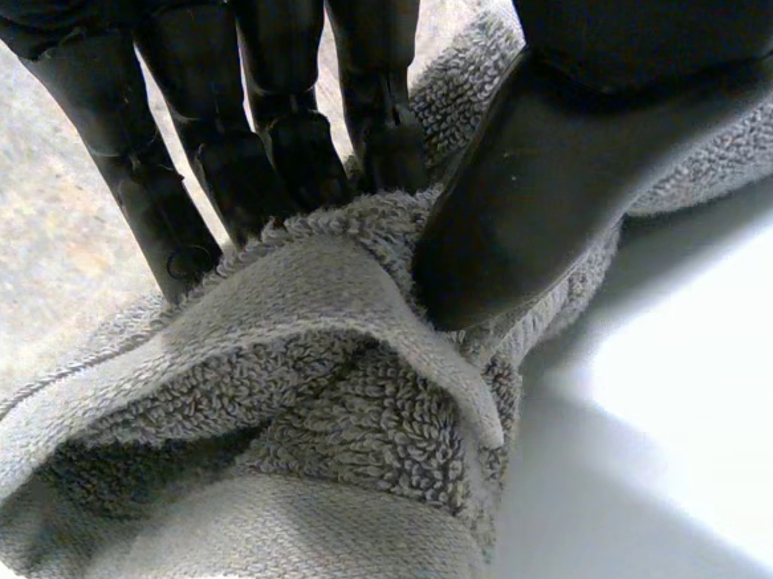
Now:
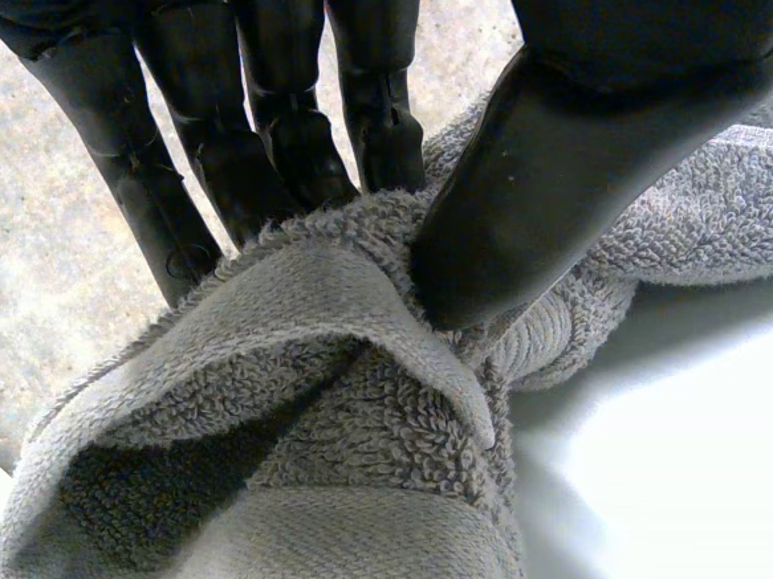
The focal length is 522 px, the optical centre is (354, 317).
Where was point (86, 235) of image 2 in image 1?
[55, 275]
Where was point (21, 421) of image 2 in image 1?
hidden
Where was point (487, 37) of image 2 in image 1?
[451, 8]
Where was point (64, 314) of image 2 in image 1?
[43, 363]
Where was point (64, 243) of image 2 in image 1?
[32, 287]
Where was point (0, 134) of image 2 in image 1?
out of view
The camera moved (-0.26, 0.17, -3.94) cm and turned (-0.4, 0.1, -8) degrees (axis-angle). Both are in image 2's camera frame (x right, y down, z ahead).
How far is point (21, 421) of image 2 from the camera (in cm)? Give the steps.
In image 1: hidden, so can't triangulate
Depth by eye ≈ 55.6 cm
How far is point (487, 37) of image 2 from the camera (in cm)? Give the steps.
In image 1: (451, 8)
Lens distortion: small
Without the rotation = (451, 8) rotated by (0.4, -0.1, 8) degrees = (493, 20)
Disparity in y = 20 - 37 = -17 px
Pixels from centre = 20 - 317 = -297 px
Depth = (focal length * move down - pixels from centre * move ahead) / disparity = (522 * 0.17 - (-297) * (-3.94)) / (-17) = (88.74 - 1170.18) / (-17) = -1081.44 / (-17) = 63.6 cm
